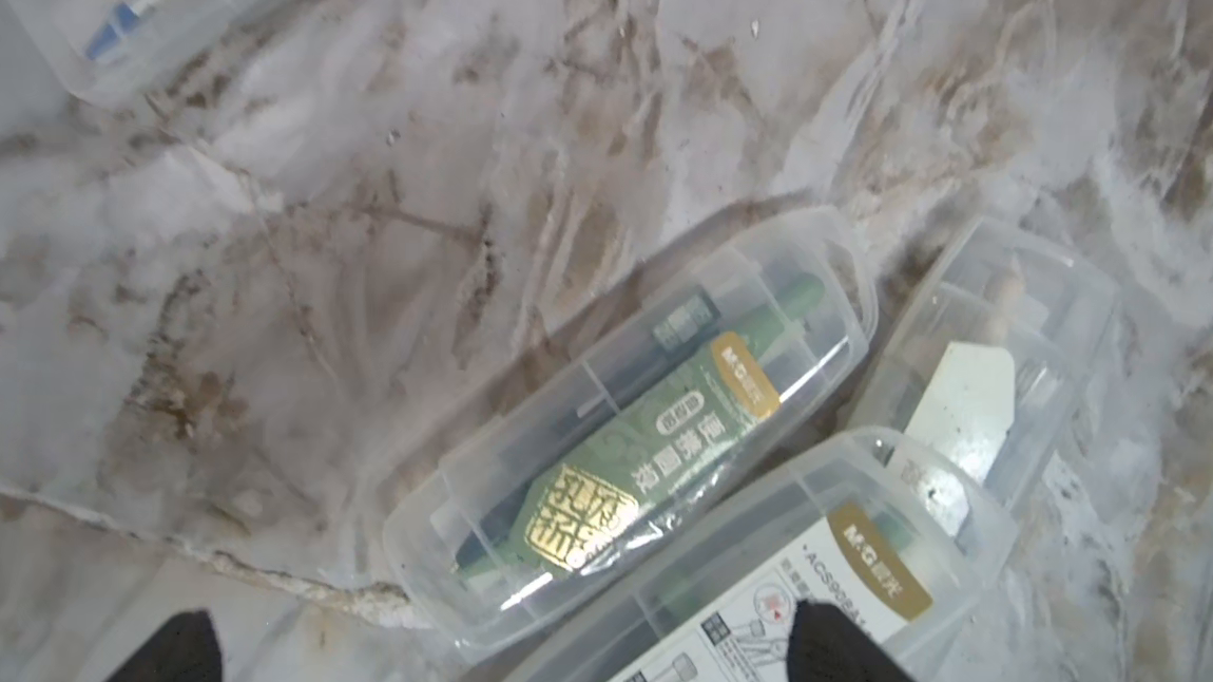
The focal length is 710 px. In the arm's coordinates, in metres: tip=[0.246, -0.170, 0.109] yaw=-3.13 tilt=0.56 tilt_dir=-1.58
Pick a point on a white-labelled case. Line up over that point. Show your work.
White-labelled case: pixel (693, 661)
Going straight down, the gripper lands at: (507, 496)
Gap right in the picture ≈ 0.041 m
Gap up in the picture ≈ -0.030 m
Picture right, in the arm's axes = (cos(yaw), sin(yaw)) = (cos(-3.13), sin(-3.13)) = (-1.000, -0.012)
Picture up, in the arm's axes = (-sin(yaw), cos(yaw)) = (0.012, -1.000)
Move = gap right · picture right + gap up · picture up = 0.041 · (-1.000, -0.012) + (-0.030) · (0.012, -1.000) = (-0.041, 0.030) m
Goal = tip + move = (0.246, -0.170) + (-0.041, 0.030) = (0.205, -0.140) m
Length of the move = √((-0.041)² + 0.030²) = 0.051 m
Already lined up (within 0.02 m)? 0.051 ≥ 0.02, so no
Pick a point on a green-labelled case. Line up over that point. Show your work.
Green-labelled case: pixel (628, 430)
Going straight down, the gripper lands at: (507, 496)
Gap right in the picture ≈ 0.029 m
Gap up in the picture ≈ 0.015 m
Picture right, in the arm's axes = (cos(yaw), sin(yaw)) = (cos(-3.13), sin(-3.13)) = (-1.000, -0.012)
Picture up, in the arm's axes = (-sin(yaw), cos(yaw)) = (0.012, -1.000)
Move = gap right · picture right + gap up · picture up = 0.029 · (-1.000, -0.012) + 0.015 · (0.012, -1.000) = (-0.029, -0.015) m
Goal = tip + move = (0.246, -0.170) + (-0.029, -0.015) = (0.217, -0.185) m
Length of the move = √((-0.029)² + (-0.015)²) = 0.033 m
Already lined up (within 0.02 m)? 0.033 ≥ 0.02, so no
